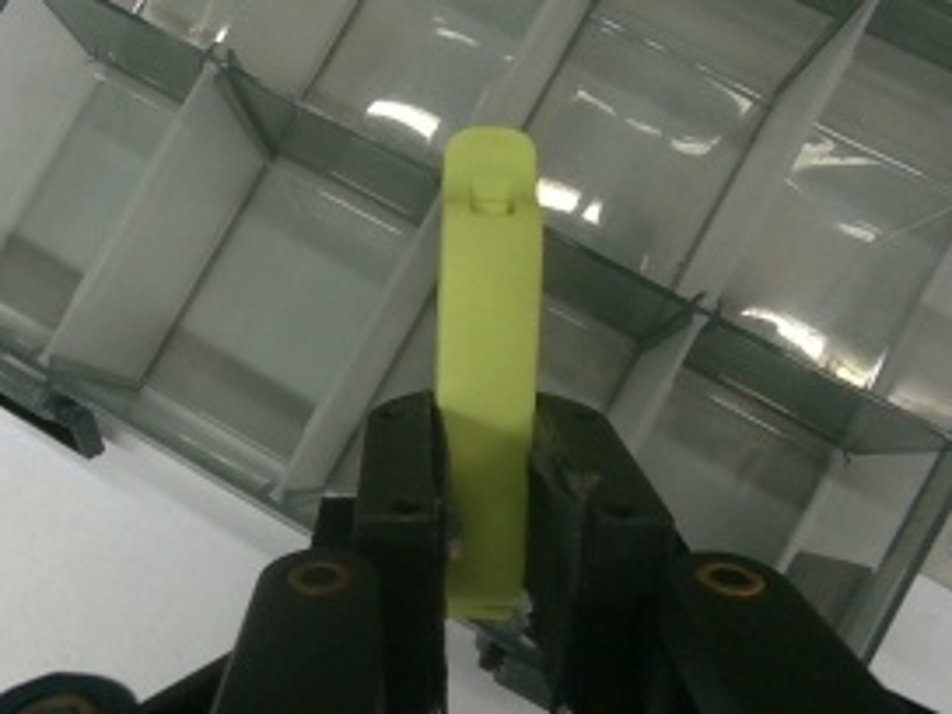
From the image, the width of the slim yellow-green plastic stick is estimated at ten millimetres.
